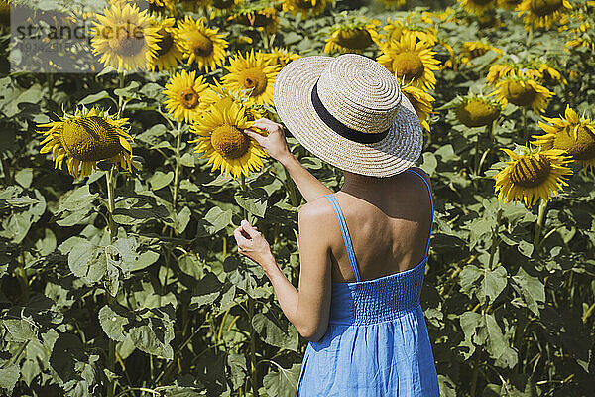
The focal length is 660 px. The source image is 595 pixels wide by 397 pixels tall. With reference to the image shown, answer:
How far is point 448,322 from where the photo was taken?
314 centimetres

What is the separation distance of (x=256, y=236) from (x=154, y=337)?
785 millimetres

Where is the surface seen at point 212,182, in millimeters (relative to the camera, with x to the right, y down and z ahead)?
(-353, -68, 2754)

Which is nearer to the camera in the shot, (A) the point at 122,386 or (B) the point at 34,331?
(B) the point at 34,331

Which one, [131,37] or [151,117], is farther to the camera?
[151,117]

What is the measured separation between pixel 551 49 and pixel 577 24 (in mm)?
391

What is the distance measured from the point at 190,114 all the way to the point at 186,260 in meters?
0.65

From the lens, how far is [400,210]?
1.98 m

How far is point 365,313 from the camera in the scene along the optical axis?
2.04 m

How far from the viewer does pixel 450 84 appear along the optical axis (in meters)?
4.08

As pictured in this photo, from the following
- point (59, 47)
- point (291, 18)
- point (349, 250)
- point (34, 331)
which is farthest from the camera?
point (291, 18)

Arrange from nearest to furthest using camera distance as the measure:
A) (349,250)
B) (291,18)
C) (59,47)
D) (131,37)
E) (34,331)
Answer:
1. (349,250)
2. (34,331)
3. (131,37)
4. (59,47)
5. (291,18)

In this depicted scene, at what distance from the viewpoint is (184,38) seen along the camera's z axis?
125 inches

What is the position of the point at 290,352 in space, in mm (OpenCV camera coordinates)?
(-35, 735, 3154)

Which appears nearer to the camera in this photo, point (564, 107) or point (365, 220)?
point (365, 220)

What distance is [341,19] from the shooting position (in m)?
3.50

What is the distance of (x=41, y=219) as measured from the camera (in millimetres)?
3451

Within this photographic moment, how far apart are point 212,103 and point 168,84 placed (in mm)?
350

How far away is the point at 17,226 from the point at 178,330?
0.88 metres

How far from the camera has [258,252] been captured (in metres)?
2.03

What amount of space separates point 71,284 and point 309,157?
1.13 m

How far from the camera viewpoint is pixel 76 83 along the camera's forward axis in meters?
3.67

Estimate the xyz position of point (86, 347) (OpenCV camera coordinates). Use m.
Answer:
(-0.85, 0.60, 2.67)
